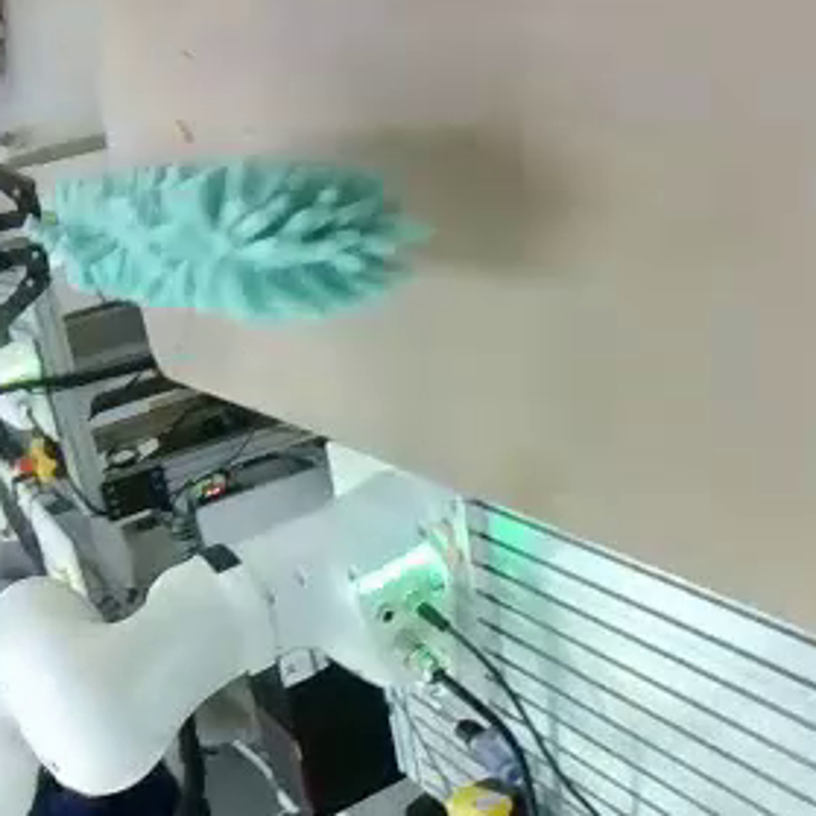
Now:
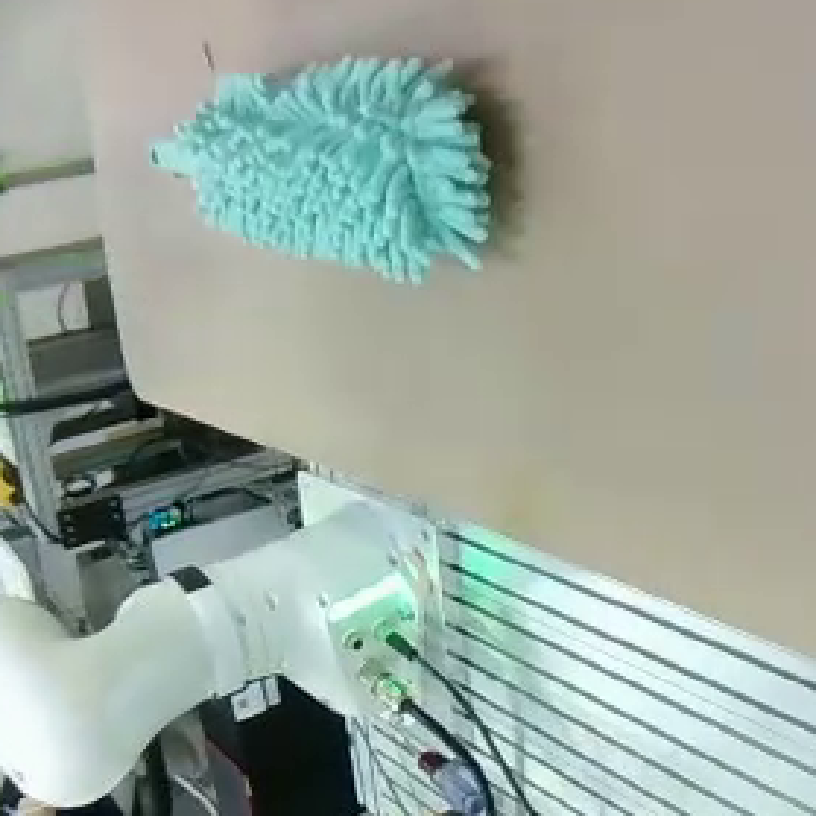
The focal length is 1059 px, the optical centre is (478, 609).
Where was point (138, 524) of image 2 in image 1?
[183, 493]
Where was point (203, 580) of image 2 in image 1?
[232, 559]
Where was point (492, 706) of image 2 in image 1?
[524, 673]
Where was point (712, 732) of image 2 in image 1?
[741, 701]
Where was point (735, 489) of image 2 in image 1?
[741, 465]
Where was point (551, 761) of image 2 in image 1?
[584, 729]
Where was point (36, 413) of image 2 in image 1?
[75, 388]
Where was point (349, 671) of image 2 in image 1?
[381, 643]
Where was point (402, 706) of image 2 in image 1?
[434, 677]
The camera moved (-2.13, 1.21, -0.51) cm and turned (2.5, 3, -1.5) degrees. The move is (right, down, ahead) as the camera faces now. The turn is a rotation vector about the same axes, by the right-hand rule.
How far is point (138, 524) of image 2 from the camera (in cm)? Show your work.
Same point in image 1: (183, 493)
Lens distortion: too large to triangulate
Estimated depth ~ 264.6 cm
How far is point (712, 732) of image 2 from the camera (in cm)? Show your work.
Same point in image 1: (741, 701)
Lens distortion: small
With the camera's turn undone = (741, 701) rotated by (-2.5, -3, 1.5) degrees = (681, 753)
Disparity in x = 681 - 712 = -31 px
Pixels from centre = 681 - 478 = 203 px
Depth = (focal length * move right - pixels from centre * move ahead) / disparity = (1059 * (-2.13) - 203 * (-0.51)) / (-31) = (-2255.67 - (-103.53)) / (-31) = -2152.14 / (-31) = 69.4 cm
